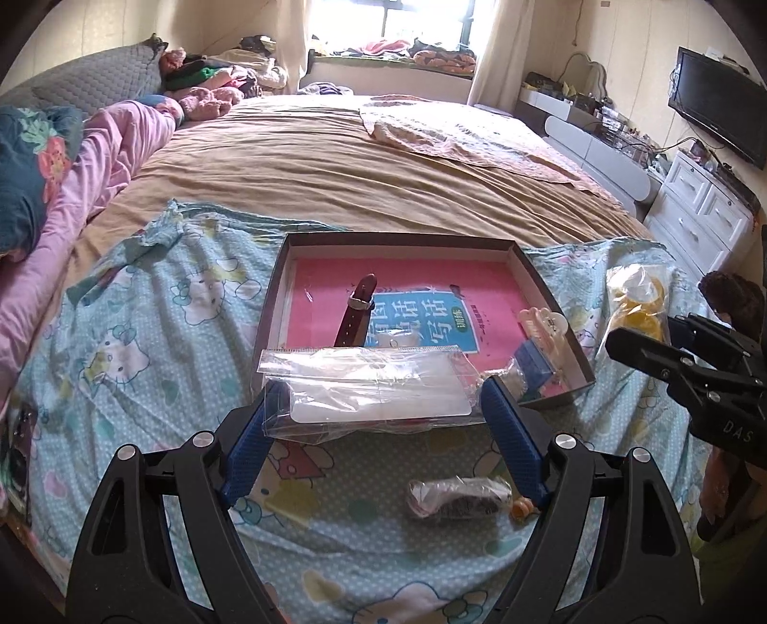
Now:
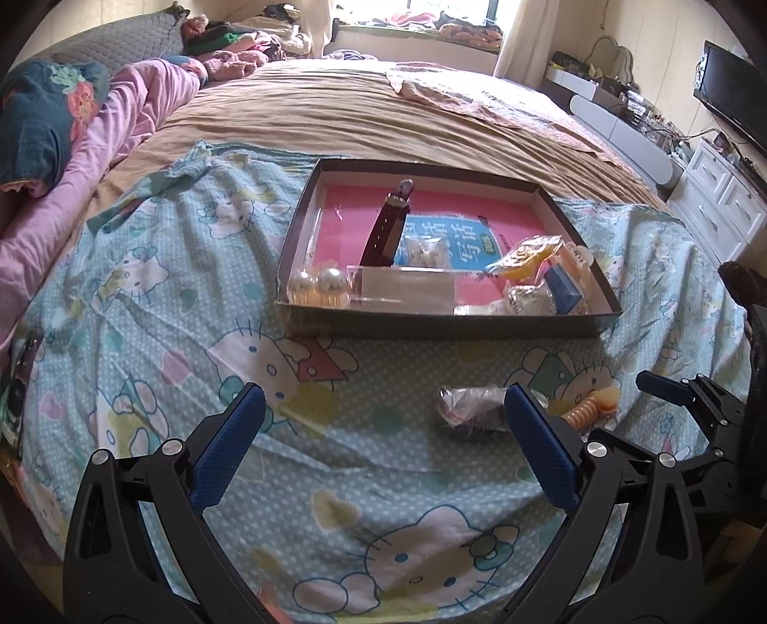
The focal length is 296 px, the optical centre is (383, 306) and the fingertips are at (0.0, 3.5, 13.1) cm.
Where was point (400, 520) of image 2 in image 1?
[378, 595]
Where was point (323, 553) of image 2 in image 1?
[316, 620]
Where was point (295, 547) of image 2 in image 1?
[292, 616]
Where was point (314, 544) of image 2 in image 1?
[308, 613]
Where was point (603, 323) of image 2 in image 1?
[576, 392]
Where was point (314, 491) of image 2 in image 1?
[303, 572]
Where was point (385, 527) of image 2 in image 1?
[365, 601]
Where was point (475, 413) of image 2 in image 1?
[441, 505]
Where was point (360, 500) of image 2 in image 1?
[343, 580]
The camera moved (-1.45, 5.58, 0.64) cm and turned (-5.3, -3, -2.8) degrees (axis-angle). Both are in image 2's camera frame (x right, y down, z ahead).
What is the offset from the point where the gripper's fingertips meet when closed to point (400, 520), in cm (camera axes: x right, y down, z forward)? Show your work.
Match in image 1: (378, 595)
Lens distortion: too large to triangulate
Estimated depth ~ 13.1 cm
Right of the camera ~ 0.9 cm
Down from the camera ~ 11.7 cm
Offset = (right, down, depth) - fingertips = (0.9, 11.7, 13.1) - (0.0, 3.5, 13.1) = (0.9, 8.2, 0.0) cm
Between the fingers? no
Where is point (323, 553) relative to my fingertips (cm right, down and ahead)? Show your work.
Match in image 1: (316, 620)
Lens distortion: too large to triangulate
Estimated depth ~ 12.1 cm
Right of the camera ~ -3.4 cm
Down from the camera ~ 14.0 cm
Offset = (right, down, depth) - fingertips = (-3.4, 14.0, 12.1) - (0.0, 3.5, 13.1) = (-3.4, 10.5, -1.0) cm
Between the fingers? no
